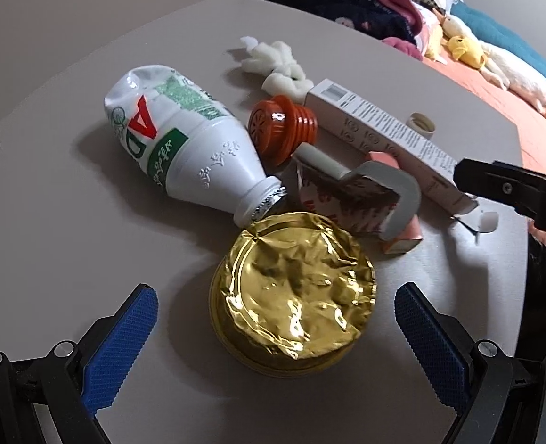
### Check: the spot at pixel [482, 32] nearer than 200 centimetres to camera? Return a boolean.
True

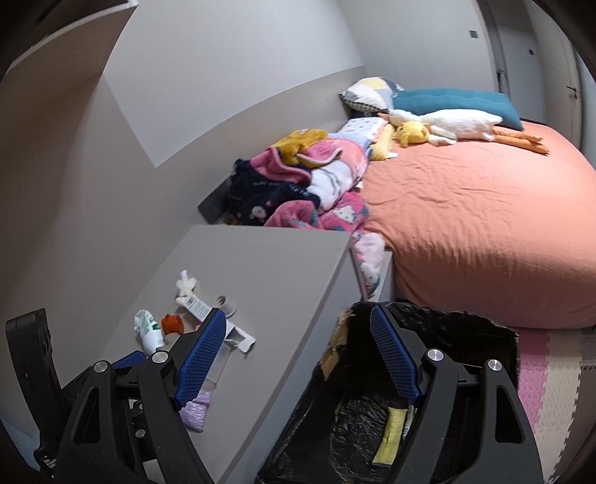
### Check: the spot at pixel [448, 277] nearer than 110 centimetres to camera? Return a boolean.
True

